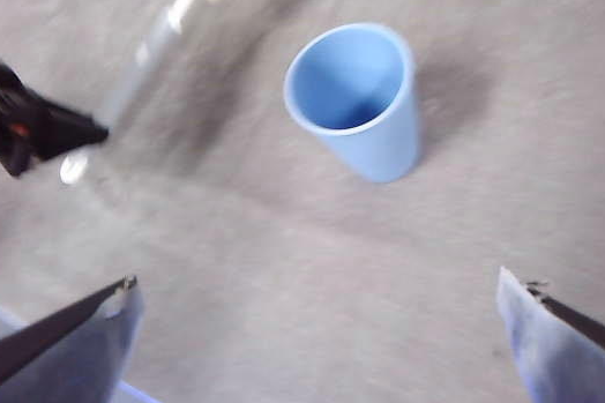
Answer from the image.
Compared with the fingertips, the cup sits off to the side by 20 mm to the right.
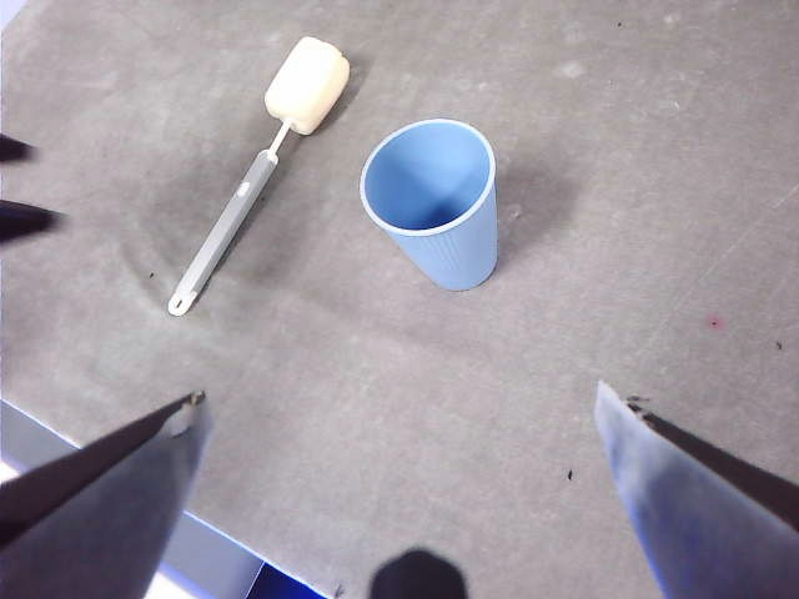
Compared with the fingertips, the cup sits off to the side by 15 mm to the right.
